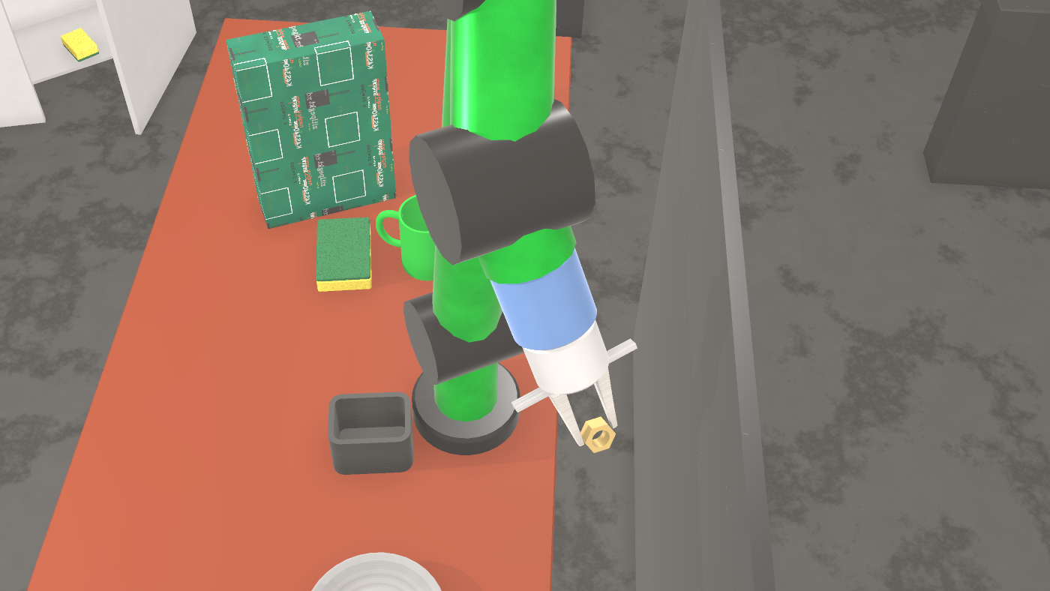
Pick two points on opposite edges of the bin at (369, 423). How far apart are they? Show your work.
Real size ≈ 9.5 cm
Opposite edges: (368, 393), (372, 473)
Apparent size = √((372 - 368)² + (473 - 393)²) = 80 px
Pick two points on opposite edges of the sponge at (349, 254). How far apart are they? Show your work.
Real size ≈ 7.2 cm
Opposite edges: (317, 255), (371, 254)
Apparent size = √((371 - 317)² + (255 - 254)²) = 54 px
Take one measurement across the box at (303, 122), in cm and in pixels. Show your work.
Real size ≈ 19.0 cm
Opposite edges: (245, 134), (389, 105)
Apparent size = √((389 - 245)² + (134 - 105)²) = 147 px
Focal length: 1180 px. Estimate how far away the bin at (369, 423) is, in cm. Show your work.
Distance from the camera = focal length × real size / apparent size = 1180 × 9.5 / 80 = 140.1 cm
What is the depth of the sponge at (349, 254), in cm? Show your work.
Distance from the camera = focal length × real size / apparent size = 1180 × 7.2 / 54 = 157.3 cm
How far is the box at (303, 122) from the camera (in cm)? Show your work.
Distance from the camera = focal length × real size / apparent size = 1180 × 19.0 / 147 = 152.5 cm
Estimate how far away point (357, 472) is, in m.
1.406
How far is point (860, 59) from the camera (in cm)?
325.5
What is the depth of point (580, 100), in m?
3.109
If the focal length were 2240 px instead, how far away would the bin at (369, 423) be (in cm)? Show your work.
Distance from the camera = focal length × real size / apparent size = 2240 × 9.5 / 80 = 266.0 cm
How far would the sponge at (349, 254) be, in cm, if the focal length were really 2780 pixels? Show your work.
Distance from the camera = focal length × real size / apparent size = 2780 × 7.2 / 54 = 370.7 cm
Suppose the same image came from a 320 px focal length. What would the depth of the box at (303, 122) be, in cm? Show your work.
Distance from the camera = focal length × real size / apparent size = 320 × 19.0 / 147 = 41.4 cm
